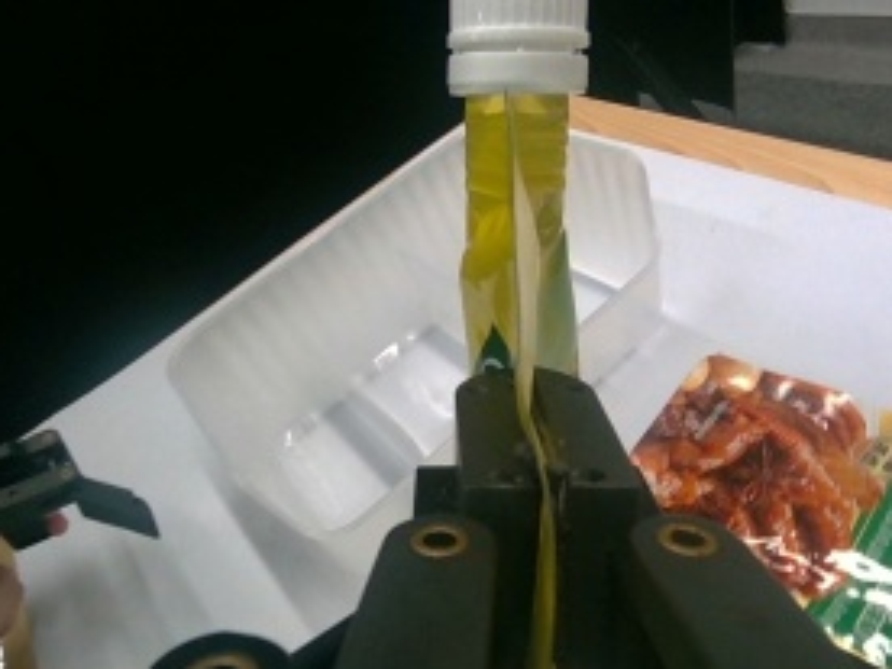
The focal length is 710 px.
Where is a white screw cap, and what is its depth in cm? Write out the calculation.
Location: (518, 46)
Edges: (450, 48), (586, 48)
Apparent span = 586 − 450 = 136 px
Actual span ≈ 2.1 cm
Distance = focal length × actual span / apparent span = 710 × 2.1 / 136 = 11.0 cm
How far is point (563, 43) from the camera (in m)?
0.10
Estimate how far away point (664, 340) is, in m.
0.37
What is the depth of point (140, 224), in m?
1.18
